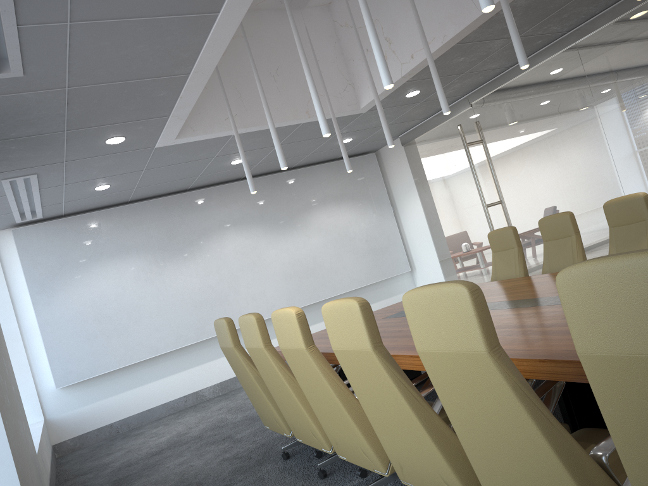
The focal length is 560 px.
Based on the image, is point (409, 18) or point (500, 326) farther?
point (409, 18)

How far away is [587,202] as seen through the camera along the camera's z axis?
747 centimetres

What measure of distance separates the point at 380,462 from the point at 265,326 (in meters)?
1.29

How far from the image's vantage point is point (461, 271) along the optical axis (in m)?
10.0

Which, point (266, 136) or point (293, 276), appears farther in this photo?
point (293, 276)

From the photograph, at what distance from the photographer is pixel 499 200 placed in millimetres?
8827

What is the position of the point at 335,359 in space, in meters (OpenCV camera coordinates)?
(0.09, 0.94, 4.54)

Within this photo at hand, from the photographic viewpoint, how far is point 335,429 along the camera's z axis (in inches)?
145

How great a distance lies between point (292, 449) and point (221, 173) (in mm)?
5091

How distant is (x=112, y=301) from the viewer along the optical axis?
8.77 meters

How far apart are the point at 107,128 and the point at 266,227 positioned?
15.5 ft

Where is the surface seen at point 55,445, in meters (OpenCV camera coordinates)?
(-3.97, 2.99, 8.30)

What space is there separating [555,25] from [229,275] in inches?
242

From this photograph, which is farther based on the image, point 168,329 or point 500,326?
point 168,329

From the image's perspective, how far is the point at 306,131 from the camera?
319 inches

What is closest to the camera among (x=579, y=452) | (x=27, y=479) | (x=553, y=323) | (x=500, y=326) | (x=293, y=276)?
(x=579, y=452)

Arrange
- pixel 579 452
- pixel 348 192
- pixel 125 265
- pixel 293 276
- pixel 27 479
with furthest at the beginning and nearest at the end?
pixel 348 192, pixel 293 276, pixel 125 265, pixel 27 479, pixel 579 452

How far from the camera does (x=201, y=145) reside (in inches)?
282

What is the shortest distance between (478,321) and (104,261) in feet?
26.0

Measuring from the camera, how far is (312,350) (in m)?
3.40

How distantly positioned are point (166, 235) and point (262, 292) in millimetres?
1897

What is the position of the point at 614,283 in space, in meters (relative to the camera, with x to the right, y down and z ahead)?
(0.75, 0.10, 1.44)

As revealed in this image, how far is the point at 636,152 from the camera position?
6.73 metres
